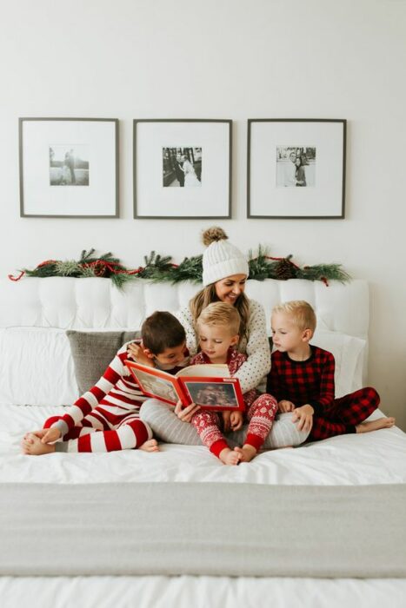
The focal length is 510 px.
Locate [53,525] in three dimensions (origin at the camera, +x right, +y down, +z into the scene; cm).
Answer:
(-30, 45, 103)

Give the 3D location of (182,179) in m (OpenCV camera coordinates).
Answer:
(-0.10, -0.62, 2.56)

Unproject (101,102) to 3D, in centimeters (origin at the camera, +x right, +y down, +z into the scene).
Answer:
(-51, -100, 254)

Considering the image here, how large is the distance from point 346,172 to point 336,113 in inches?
11.6

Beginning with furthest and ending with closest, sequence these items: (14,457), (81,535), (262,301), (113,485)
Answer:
(262,301) → (14,457) → (113,485) → (81,535)

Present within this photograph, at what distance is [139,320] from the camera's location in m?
2.42

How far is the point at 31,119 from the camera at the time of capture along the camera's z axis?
2525mm

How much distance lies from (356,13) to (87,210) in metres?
1.64

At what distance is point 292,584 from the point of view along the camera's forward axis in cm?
90

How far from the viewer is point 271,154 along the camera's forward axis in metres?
2.54

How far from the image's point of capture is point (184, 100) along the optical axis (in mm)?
2535

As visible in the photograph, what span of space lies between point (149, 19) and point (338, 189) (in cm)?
125

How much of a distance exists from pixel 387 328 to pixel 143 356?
1436 mm

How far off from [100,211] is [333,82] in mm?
1321

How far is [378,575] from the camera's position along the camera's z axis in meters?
0.92

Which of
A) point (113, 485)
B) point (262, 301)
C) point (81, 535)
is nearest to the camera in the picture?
point (81, 535)

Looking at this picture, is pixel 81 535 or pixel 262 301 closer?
pixel 81 535

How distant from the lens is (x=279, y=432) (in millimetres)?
1598

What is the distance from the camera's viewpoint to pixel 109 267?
8.22 ft

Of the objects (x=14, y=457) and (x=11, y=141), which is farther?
(x=11, y=141)

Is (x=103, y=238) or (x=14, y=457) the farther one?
(x=103, y=238)

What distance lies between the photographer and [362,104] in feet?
8.34

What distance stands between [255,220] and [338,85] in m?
0.78
